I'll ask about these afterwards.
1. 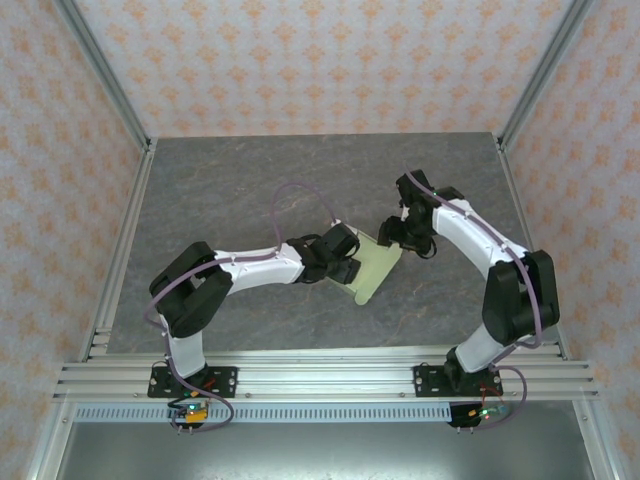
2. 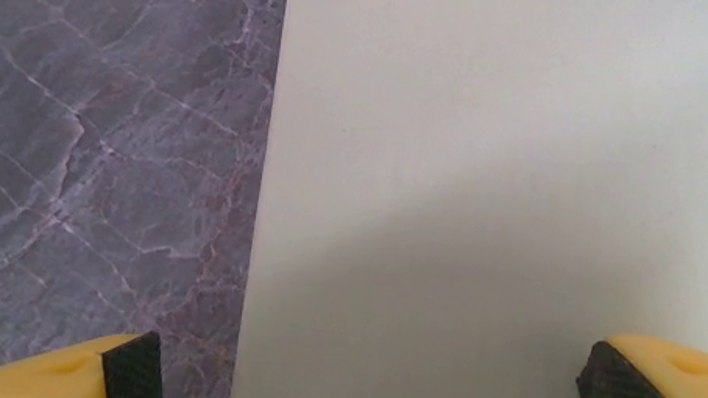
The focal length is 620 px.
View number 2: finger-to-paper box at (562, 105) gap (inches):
2.0
